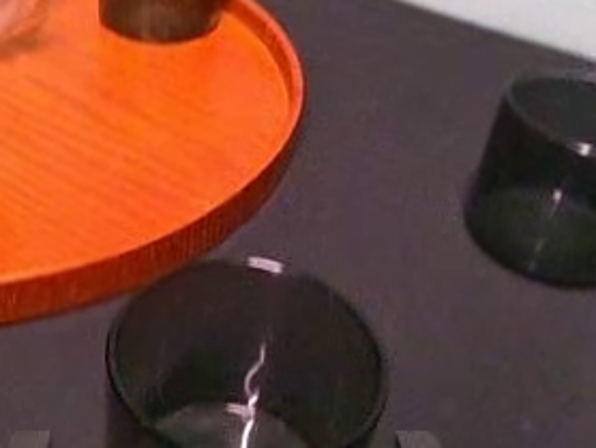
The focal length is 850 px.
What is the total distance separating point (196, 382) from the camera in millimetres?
246

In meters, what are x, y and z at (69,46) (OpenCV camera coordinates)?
(-0.117, -0.092, 0.422)

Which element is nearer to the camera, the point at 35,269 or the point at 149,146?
the point at 35,269

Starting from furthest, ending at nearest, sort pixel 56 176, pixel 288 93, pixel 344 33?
pixel 344 33
pixel 288 93
pixel 56 176

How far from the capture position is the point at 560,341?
0.304 m

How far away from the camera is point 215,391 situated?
0.817 feet

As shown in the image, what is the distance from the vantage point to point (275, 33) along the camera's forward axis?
1.423ft

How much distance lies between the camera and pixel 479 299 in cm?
31.5

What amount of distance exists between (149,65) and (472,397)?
9.16 inches

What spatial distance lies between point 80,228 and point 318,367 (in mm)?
119

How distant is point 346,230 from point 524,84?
8.9cm

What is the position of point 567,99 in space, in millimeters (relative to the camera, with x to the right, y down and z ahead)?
(108, -51, 356)

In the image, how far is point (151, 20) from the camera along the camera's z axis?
0.429 meters

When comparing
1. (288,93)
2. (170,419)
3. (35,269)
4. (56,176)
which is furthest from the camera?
(288,93)

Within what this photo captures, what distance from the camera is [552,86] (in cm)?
35.1

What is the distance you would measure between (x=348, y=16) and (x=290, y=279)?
0.312 meters

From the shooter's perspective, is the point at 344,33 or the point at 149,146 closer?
the point at 149,146

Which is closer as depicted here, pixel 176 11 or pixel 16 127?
pixel 16 127

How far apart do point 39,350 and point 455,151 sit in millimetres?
218

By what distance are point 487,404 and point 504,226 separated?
8.1cm

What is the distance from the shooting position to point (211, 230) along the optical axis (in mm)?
310

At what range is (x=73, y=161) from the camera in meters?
0.340

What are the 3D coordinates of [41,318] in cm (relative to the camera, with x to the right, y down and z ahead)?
(-8.5, 3.1, 27.2)
